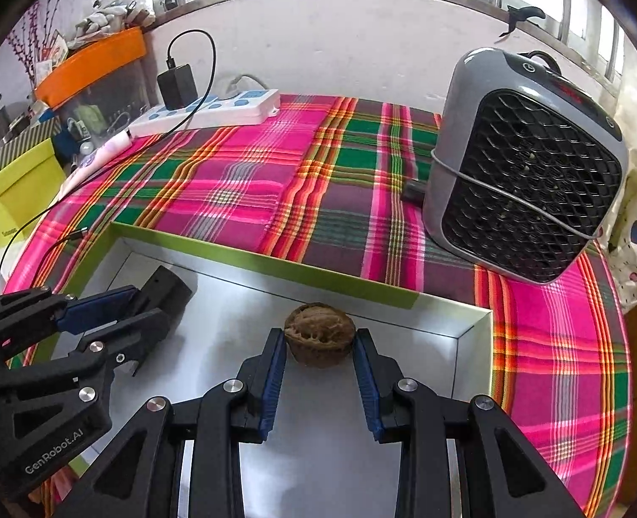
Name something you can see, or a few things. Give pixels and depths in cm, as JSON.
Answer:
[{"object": "grey heater", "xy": [525, 190], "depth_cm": 9.5}, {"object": "walnut", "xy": [319, 333], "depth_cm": 10.5}]

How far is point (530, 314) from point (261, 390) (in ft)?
0.556

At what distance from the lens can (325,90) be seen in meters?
0.385

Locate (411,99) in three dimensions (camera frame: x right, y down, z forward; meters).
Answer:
(0.155, -0.269, 0.358)

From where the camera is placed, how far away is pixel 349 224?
173 millimetres

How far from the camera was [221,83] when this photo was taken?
0.401 m

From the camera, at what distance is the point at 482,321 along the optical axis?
10.0cm

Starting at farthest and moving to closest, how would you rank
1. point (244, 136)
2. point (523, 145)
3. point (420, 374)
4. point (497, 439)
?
point (244, 136)
point (420, 374)
point (523, 145)
point (497, 439)

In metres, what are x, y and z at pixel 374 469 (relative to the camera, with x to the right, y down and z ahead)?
(0.026, 0.095, 0.088)

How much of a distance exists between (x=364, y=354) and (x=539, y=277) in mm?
127

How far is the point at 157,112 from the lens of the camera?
1.009ft

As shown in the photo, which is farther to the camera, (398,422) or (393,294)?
(393,294)

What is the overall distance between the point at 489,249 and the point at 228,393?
0.148m

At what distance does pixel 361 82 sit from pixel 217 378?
1.473 feet

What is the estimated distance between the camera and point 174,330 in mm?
130

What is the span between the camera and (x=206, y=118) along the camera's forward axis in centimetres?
28.1

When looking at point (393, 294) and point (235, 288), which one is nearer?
point (393, 294)

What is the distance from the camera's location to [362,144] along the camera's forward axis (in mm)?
243
